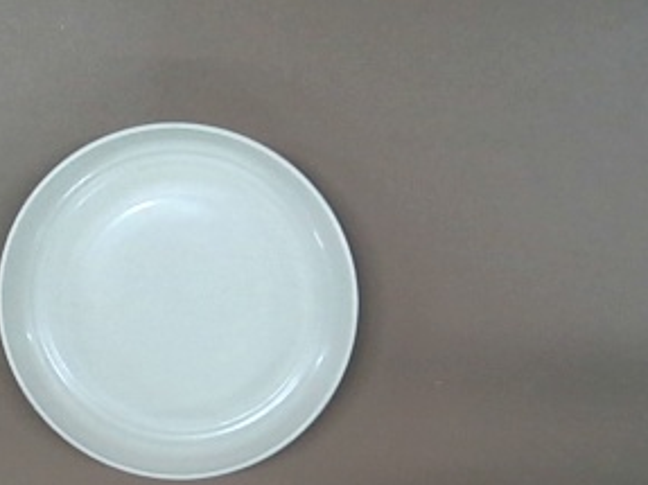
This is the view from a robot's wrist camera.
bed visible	no
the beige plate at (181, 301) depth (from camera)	19.5 inches
